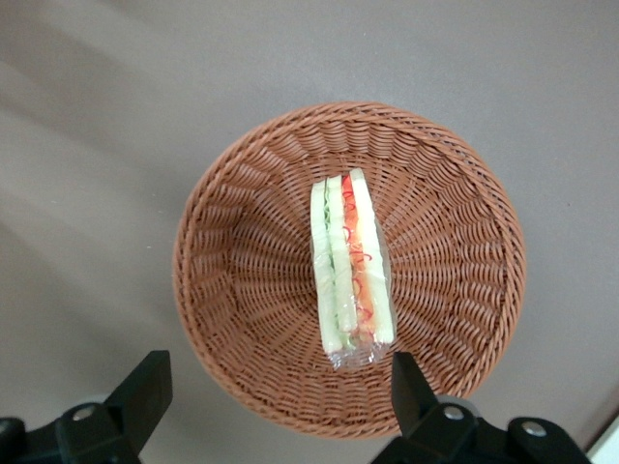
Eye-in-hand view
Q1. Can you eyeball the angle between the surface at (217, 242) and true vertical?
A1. 29 degrees

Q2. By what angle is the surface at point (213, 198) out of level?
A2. 60 degrees

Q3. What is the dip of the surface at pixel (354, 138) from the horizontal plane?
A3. 64 degrees

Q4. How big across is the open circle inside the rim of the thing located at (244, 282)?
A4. 27.2 centimeters

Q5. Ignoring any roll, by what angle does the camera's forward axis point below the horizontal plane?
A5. 80 degrees

